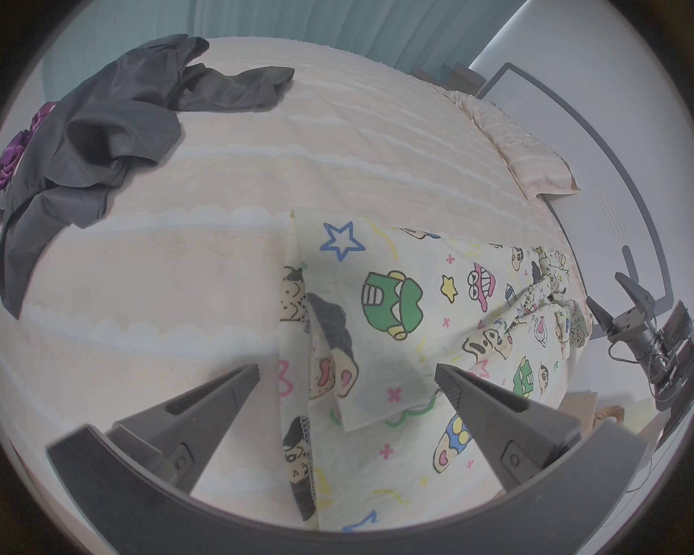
[INFO] nearer to lens (the spot at [245, 152] / the spot at [194, 331]): The spot at [194, 331].
[INFO] which farther the spot at [408, 184] vs the spot at [212, 346]: The spot at [408, 184].
[INFO] distance camera to the spot at [192, 285]: 88mm.
[INFO] the spot at [275, 322] distance to camera: 98mm.
[INFO] camera range to the spot at [274, 220]: 118mm.
